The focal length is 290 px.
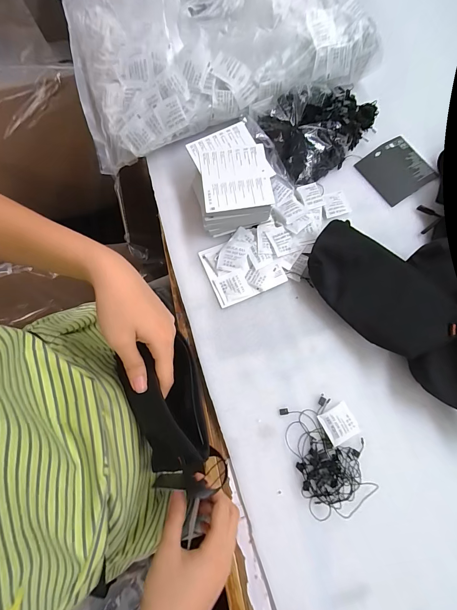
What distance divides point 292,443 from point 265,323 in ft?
0.497

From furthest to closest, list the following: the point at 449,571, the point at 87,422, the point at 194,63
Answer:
the point at 194,63
the point at 449,571
the point at 87,422

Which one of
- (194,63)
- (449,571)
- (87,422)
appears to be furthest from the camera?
(194,63)

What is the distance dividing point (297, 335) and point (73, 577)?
0.323 m

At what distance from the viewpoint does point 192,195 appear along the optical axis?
17.36 inches

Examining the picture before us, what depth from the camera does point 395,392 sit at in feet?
1.203

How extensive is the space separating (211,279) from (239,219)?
9.1 cm

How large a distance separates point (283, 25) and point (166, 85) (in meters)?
0.206

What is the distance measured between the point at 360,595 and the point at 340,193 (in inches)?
20.01

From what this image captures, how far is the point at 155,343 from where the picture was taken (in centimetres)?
27.3

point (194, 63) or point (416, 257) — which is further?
point (194, 63)

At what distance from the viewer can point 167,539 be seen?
0.877 feet

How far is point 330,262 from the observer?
0.371 metres

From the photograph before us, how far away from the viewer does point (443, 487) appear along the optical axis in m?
0.339

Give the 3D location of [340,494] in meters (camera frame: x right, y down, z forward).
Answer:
(0.130, 0.219, 0.332)

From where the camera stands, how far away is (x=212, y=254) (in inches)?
16.19

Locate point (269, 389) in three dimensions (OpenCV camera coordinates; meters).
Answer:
(0.052, 0.107, 0.367)

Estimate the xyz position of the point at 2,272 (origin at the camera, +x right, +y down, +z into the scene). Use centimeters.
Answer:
(-46.7, -6.8, 59.2)

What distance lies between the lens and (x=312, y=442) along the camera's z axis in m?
0.351

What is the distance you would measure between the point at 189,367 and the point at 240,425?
11.9 cm

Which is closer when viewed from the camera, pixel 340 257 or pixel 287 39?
pixel 340 257

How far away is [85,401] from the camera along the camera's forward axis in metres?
0.273

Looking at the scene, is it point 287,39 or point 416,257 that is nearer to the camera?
point 416,257
